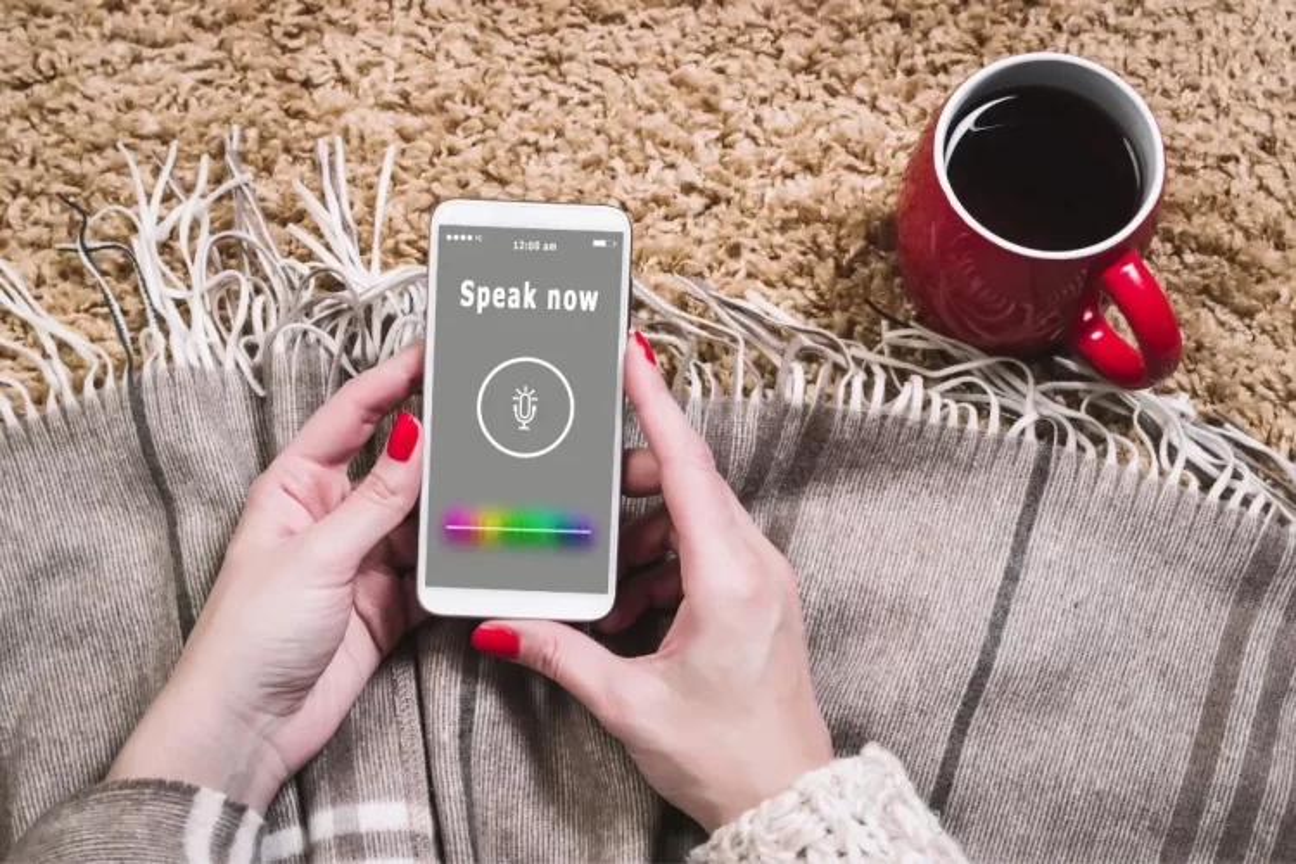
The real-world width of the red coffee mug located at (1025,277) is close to 97 millimeters.
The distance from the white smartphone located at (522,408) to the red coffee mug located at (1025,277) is 180 millimeters.
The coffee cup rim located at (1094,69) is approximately 79 millimeters in width.
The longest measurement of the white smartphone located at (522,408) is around 145 millimeters.
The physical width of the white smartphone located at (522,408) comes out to 68 millimeters.
